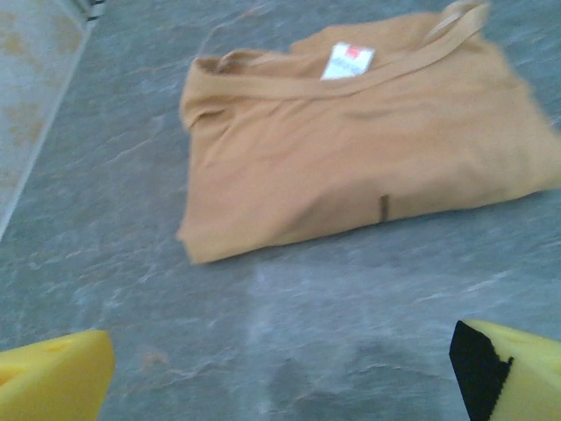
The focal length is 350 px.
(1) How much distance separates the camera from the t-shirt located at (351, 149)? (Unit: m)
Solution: 0.202
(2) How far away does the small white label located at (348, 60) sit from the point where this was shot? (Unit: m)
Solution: 0.225
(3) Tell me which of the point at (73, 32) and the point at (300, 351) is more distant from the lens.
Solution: point at (73, 32)
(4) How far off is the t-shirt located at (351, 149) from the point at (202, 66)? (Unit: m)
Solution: 0.115
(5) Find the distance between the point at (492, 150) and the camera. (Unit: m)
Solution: 0.184
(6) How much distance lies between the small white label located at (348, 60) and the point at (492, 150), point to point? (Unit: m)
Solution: 0.104
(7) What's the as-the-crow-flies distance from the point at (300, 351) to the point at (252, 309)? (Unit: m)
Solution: 0.039
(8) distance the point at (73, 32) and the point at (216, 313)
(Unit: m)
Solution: 0.444
